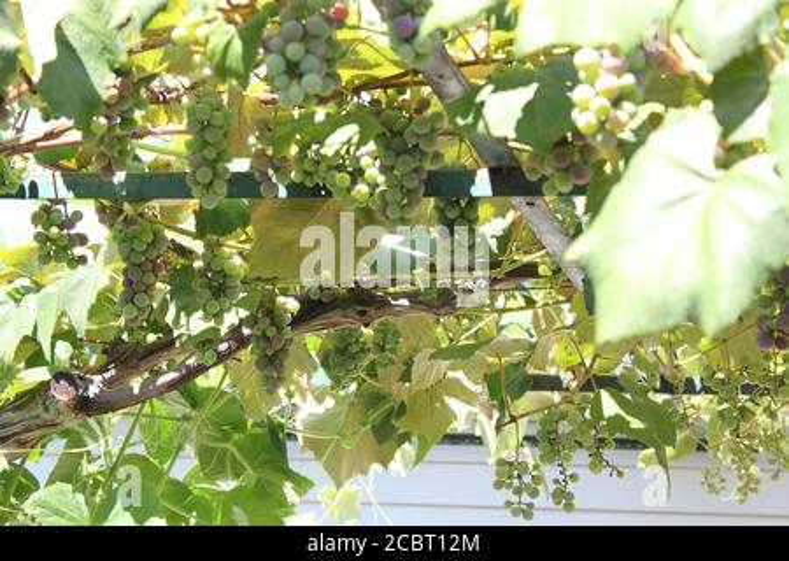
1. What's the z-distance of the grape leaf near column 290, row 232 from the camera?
About 211.8 centimeters
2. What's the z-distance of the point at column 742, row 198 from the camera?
About 141.1 centimeters
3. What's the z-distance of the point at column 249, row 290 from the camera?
About 230.8 centimeters
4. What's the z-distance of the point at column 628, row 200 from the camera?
About 141.9 centimeters
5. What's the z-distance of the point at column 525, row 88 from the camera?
About 163.1 centimeters
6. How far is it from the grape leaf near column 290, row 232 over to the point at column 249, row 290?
About 20.9 centimeters
